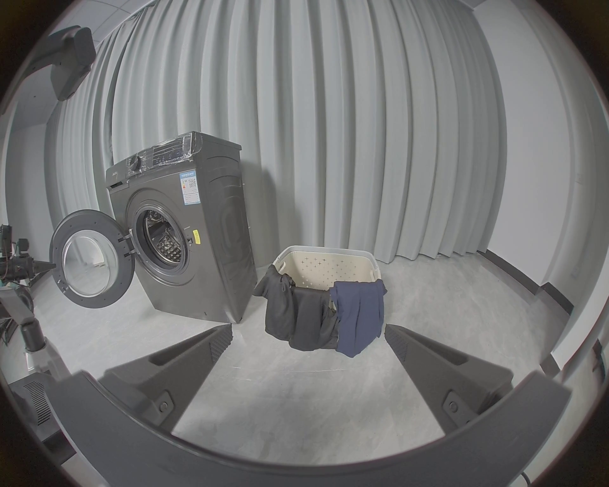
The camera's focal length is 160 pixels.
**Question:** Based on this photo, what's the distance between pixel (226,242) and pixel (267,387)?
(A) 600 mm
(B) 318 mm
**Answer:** A

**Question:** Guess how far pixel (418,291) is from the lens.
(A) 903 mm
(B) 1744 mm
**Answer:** A

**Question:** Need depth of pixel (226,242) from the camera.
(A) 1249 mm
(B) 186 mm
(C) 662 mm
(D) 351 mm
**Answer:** C

